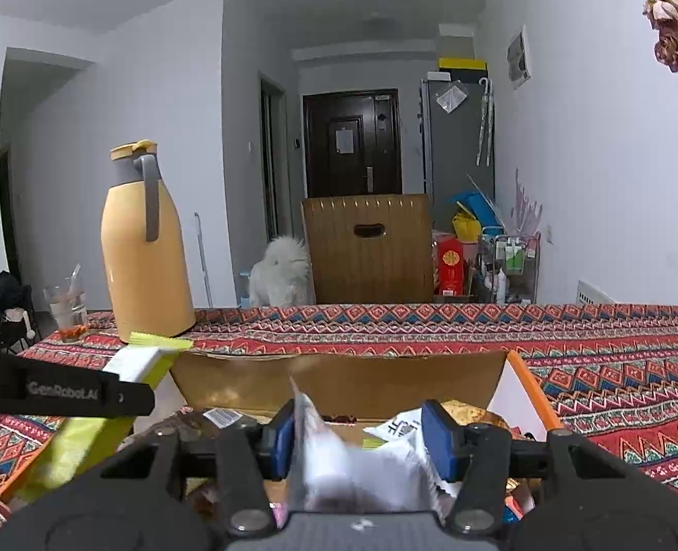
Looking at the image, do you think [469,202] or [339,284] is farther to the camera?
[469,202]

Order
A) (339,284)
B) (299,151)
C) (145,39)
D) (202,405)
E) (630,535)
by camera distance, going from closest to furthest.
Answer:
1. (630,535)
2. (202,405)
3. (339,284)
4. (145,39)
5. (299,151)

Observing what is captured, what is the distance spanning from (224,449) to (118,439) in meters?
0.13

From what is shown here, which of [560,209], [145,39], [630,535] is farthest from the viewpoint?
[145,39]

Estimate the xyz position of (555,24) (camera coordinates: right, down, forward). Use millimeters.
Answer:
(925, -1166, 1232)

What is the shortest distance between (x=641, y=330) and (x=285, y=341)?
53.8 centimetres

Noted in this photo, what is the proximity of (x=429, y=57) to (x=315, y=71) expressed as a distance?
140.0 cm

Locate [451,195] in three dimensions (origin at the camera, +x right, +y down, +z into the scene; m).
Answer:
(0.855, -0.635, 2.830)

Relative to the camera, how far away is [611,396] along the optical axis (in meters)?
0.30

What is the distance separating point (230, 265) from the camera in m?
2.78

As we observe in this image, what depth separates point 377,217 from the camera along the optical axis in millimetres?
1138

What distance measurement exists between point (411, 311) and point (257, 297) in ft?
5.69

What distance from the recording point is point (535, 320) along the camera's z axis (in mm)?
517

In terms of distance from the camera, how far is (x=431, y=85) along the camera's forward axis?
2.66m

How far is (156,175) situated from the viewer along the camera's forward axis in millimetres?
476

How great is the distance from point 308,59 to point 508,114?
286.2 cm

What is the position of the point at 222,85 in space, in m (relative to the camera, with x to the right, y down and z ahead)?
(-0.863, -1.404, 2.467)

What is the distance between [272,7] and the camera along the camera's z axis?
291.5 centimetres

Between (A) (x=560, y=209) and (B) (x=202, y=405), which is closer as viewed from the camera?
(B) (x=202, y=405)

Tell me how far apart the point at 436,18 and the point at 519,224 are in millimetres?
2447

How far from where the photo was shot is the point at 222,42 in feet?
7.86

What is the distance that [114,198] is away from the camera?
502 millimetres

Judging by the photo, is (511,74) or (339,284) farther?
(511,74)
